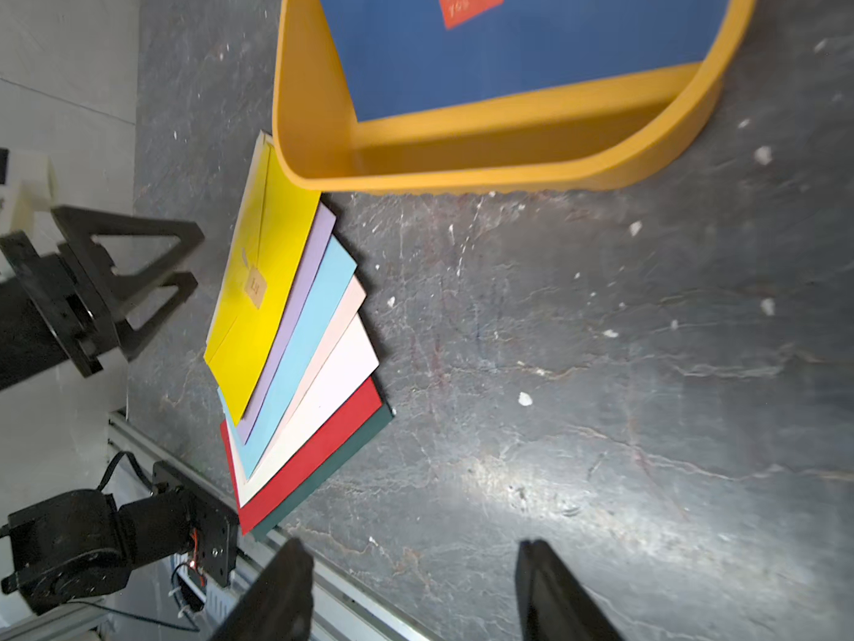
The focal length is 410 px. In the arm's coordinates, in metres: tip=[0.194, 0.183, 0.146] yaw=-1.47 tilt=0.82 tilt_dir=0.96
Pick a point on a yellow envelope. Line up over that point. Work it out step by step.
Yellow envelope: pixel (277, 212)
Where the gripper would land: (600, 442)
Offset right in the image ~ -0.276 m
Offset up in the image ~ 0.153 m
Image right, in the arm's axes = (cos(yaw), sin(yaw)) = (cos(-1.47), sin(-1.47)) = (0.101, -0.995)
Image up, in the arm's axes = (-sin(yaw), cos(yaw)) = (0.995, 0.101)
Move = offset right * image right + offset up * image up = -0.276 * (0.101, -0.995) + 0.153 * (0.995, 0.101) = (0.124, 0.290) m
Target = tip + move = (0.194, 0.183) + (0.124, 0.290) = (0.318, 0.473) m
Length of the move = sqrt(0.124**2 + 0.290**2) = 0.315 m
Lined up before moving (within 0.02 m)? 0.315 >= 0.02, so no
